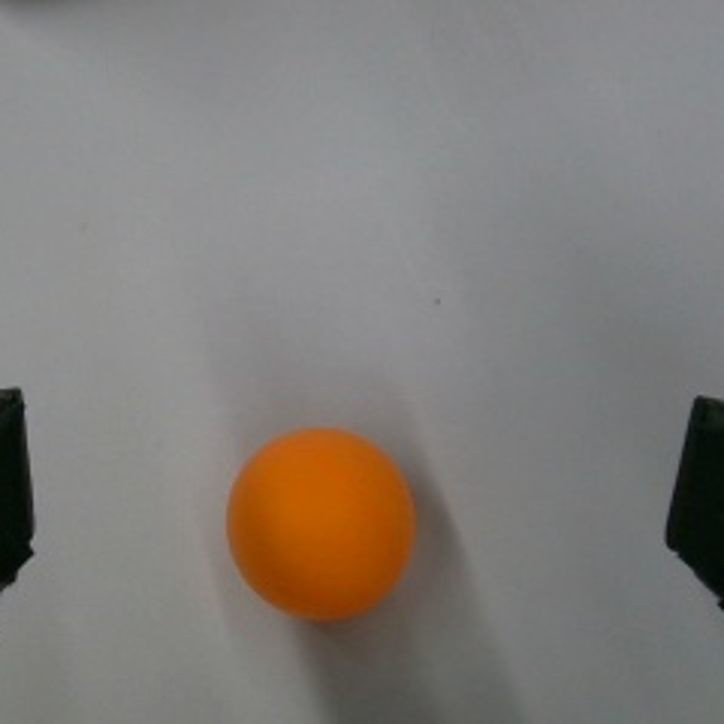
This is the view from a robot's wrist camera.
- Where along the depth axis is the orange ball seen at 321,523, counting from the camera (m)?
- 0.12 m
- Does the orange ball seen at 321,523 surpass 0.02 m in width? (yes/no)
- yes
